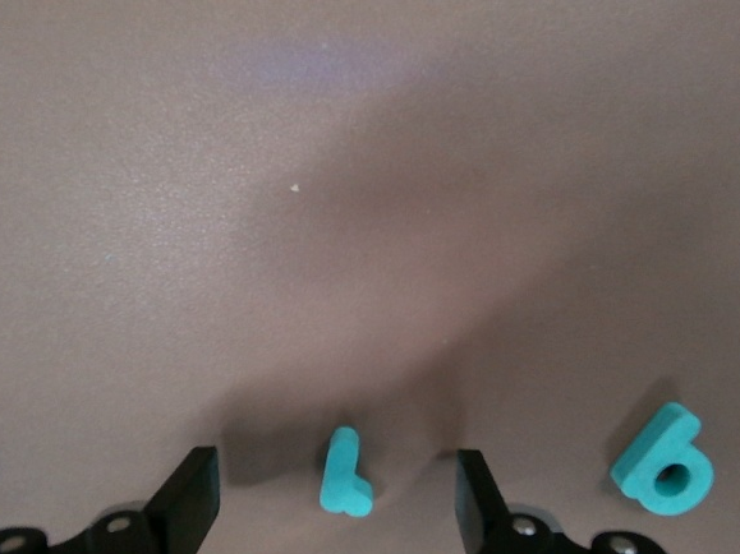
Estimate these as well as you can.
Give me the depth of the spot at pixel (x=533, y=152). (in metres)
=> 0.138m, roughly.
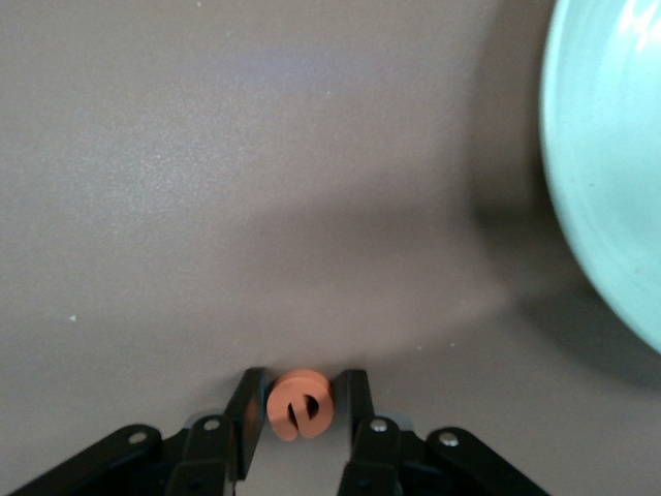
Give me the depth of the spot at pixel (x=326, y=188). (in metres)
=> 0.146m, roughly.
